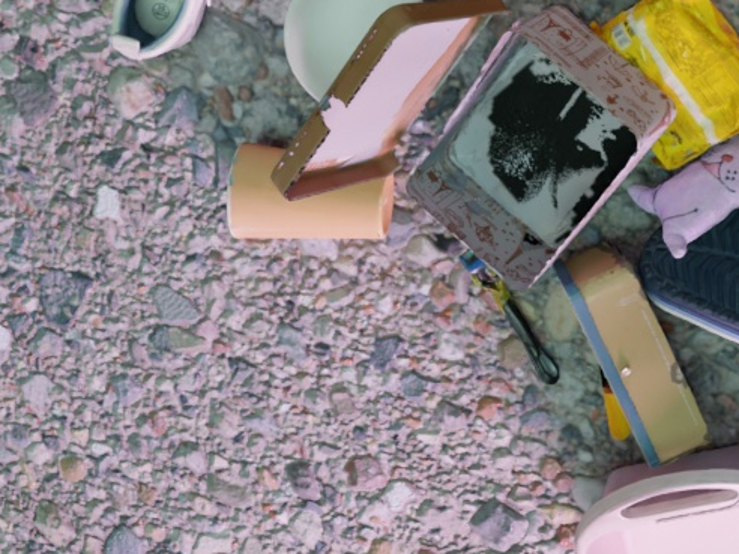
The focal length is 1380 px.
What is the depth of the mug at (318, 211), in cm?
110.6
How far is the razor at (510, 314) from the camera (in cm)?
113.3
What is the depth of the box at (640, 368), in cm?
107.8
